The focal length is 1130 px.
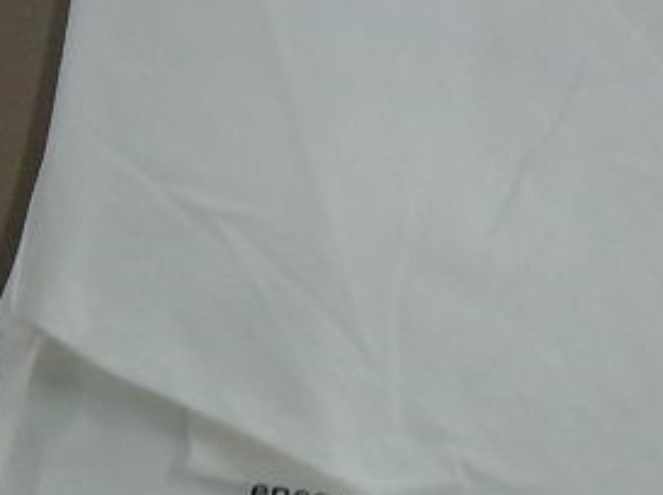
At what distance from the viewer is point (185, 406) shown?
33.6 centimetres

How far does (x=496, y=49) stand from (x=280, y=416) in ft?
0.455

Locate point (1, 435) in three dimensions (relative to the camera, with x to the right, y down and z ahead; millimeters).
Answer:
(-99, 56, 331)

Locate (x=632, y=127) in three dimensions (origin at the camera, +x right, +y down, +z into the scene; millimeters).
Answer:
(99, -39, 384)

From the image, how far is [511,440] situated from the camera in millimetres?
350

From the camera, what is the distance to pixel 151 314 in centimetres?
34.1

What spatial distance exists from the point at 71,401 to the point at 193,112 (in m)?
0.096

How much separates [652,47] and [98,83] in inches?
7.21

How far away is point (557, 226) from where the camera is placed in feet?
1.215

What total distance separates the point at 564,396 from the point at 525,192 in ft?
0.218

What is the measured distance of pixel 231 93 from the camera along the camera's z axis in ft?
1.166

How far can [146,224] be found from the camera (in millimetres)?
346

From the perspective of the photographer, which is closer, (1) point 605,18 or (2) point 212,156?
(2) point 212,156

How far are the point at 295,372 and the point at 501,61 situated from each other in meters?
0.123

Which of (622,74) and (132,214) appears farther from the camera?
(622,74)

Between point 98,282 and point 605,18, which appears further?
point 605,18

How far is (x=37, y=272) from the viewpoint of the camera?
0.339 meters

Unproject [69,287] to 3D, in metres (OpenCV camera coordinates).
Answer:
(-0.079, 0.012, 0.340)

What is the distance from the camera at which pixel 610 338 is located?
1.207 feet

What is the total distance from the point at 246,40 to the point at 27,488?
0.153 m

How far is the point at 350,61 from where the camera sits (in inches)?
14.33
